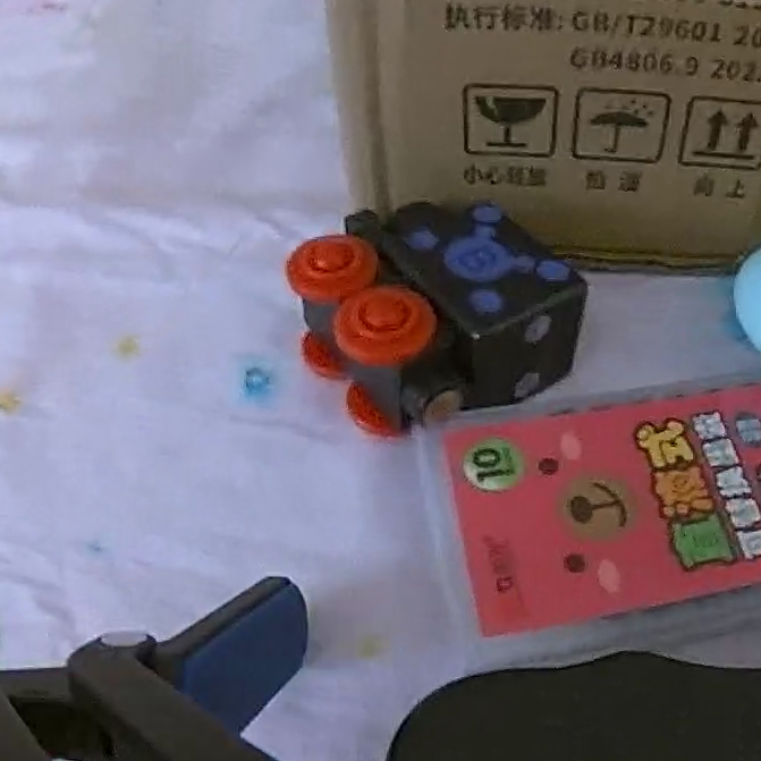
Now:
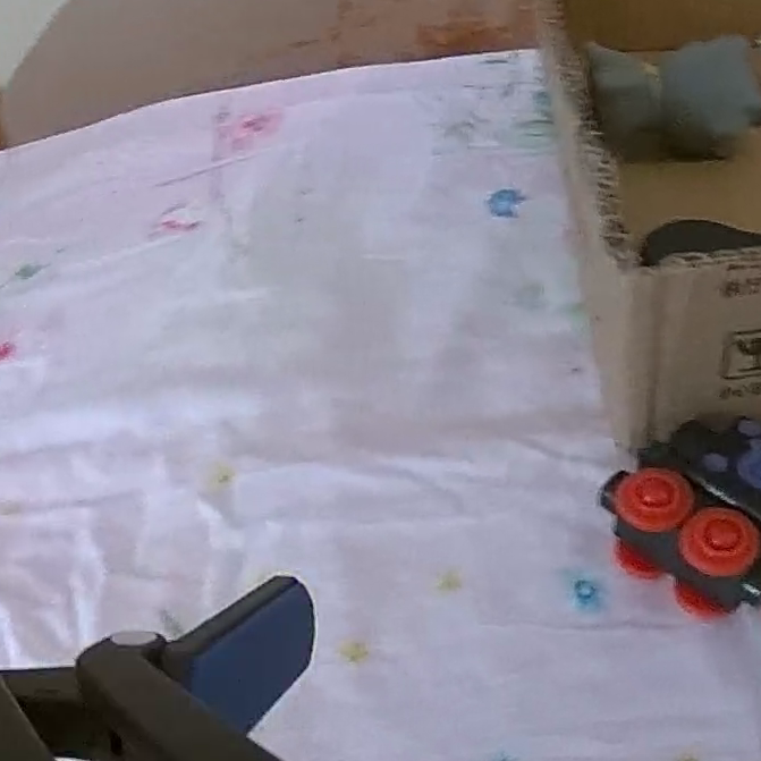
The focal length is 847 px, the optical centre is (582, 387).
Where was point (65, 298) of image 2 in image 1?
out of view
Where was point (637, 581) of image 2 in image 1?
[317, 379]
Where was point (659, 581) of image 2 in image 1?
[339, 382]
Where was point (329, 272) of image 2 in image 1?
[160, 49]
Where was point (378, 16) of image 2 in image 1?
out of view
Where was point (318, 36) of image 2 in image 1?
out of view
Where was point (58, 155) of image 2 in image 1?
out of view
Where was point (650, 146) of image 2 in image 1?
out of view
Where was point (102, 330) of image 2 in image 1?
out of view
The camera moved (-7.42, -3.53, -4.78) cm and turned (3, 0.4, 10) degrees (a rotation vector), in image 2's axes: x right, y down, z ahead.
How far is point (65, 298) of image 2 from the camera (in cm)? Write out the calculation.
In image 1: out of view, so can't triangulate
Estimated depth ≈ 30.4 cm
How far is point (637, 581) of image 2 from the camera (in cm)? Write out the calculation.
In image 1: (317, 379)
Lens distortion: too large to triangulate
Estimated depth ≈ 23.1 cm
